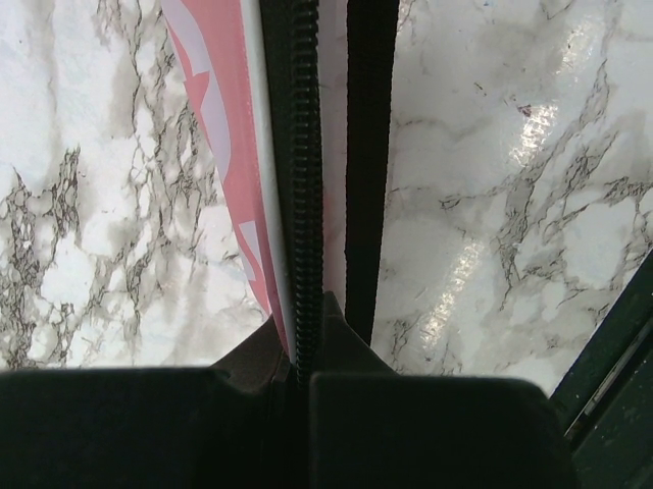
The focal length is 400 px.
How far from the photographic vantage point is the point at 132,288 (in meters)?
0.303

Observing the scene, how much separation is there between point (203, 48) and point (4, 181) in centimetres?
24.8

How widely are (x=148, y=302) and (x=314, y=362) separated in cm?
25.8

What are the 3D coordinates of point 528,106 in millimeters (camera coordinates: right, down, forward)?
(118, -85, 236)

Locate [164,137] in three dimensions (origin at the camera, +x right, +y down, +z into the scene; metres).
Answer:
(-0.113, -0.077, 0.273)

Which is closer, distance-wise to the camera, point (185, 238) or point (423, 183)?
point (423, 183)

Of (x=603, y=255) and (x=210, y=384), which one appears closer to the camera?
(x=210, y=384)

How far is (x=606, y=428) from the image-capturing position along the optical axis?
27.2cm

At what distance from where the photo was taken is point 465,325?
0.889 ft

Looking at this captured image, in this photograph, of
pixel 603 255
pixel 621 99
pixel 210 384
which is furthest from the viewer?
pixel 603 255

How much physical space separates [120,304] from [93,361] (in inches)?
2.38

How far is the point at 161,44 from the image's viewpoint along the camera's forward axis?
0.852 ft

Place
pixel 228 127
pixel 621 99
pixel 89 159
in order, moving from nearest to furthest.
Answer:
pixel 228 127, pixel 621 99, pixel 89 159

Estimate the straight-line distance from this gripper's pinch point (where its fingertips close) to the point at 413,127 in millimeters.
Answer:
149

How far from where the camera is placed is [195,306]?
0.298 meters

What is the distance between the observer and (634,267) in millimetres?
247

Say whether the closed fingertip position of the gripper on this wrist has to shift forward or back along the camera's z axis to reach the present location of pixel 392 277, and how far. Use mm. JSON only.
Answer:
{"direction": "forward", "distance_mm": 122}

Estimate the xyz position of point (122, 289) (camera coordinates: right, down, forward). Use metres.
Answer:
(-0.158, 0.031, 0.304)

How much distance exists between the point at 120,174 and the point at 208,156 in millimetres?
69

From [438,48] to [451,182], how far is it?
0.264 ft

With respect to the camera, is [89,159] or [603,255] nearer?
[603,255]

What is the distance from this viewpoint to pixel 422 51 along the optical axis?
9.37 inches

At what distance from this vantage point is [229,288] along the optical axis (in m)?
0.291

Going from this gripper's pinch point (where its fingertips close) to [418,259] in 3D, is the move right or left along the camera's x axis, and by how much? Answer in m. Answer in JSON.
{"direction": "right", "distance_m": 0.066}

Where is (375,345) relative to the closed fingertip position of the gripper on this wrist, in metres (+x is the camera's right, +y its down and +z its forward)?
(0.040, 0.050, 0.135)

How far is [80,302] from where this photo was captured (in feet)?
1.025

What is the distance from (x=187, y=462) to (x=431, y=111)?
9.73 inches
